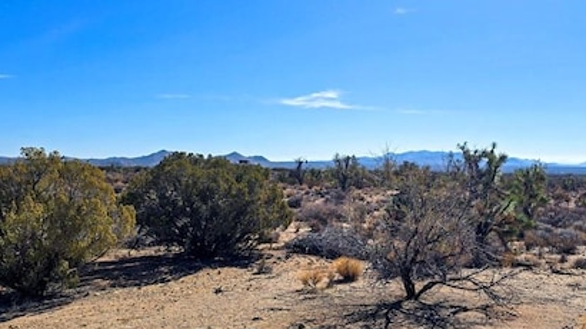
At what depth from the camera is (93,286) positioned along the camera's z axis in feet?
49.1

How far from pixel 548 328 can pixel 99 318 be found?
8233 millimetres

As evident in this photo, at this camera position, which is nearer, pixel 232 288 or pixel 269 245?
pixel 232 288

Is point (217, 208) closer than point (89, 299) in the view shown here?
No

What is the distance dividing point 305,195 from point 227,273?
23.5m

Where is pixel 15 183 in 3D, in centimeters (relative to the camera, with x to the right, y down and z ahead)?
(-649, 46, 1482)

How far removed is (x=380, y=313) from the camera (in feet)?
36.8

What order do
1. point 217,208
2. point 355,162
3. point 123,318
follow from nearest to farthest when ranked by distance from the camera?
point 123,318
point 217,208
point 355,162

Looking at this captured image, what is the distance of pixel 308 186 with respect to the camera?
48172mm

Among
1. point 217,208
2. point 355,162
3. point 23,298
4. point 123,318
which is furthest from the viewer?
point 355,162

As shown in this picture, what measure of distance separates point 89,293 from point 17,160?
3890 millimetres

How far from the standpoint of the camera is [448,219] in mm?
12209

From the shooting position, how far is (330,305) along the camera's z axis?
476 inches

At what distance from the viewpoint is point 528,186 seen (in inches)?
984

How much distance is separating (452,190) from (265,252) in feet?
27.2

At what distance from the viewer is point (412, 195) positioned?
12.2 m

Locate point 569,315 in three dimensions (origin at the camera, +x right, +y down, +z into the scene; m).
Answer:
(5.21, 2.84, 11.10)

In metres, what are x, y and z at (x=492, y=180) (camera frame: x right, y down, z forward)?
(7.15, 0.59, 21.33)

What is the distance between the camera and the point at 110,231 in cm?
1508

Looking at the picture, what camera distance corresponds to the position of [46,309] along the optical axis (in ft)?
42.1

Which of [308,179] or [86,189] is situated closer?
[86,189]

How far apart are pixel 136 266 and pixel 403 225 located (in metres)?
8.82

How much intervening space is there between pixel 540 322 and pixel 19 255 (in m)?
10.7
